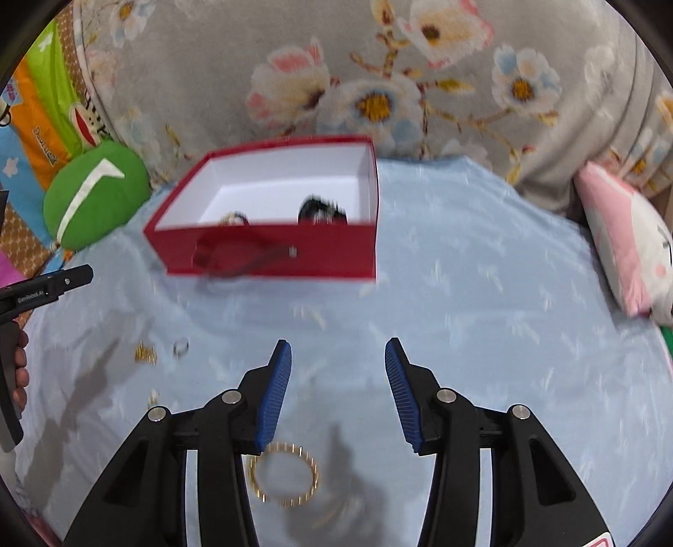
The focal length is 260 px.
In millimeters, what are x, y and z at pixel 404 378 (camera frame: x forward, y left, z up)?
(89, -24, -35)

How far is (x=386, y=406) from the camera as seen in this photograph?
215 mm

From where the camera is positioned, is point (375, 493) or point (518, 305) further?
point (518, 305)

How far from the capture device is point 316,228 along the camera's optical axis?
272 mm

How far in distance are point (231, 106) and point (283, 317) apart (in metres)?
0.459

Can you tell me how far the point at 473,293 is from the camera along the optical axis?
0.307 metres

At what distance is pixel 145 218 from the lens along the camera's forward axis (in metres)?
0.485

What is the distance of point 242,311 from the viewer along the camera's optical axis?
11.81 inches

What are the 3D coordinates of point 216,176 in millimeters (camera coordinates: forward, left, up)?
(477, 257, 224)

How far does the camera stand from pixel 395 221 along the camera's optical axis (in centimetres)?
41.4

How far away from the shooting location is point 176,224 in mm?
369

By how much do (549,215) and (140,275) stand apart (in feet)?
2.566

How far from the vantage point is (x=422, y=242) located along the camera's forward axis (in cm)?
38.2

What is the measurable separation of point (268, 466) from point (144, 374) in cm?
18.5

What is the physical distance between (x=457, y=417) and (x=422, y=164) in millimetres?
531

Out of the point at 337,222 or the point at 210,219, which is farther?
the point at 210,219

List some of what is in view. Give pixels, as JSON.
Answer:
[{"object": "small ring", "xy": [181, 347]}, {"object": "gold bangle", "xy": [284, 473]}]

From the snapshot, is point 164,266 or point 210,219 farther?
point 210,219
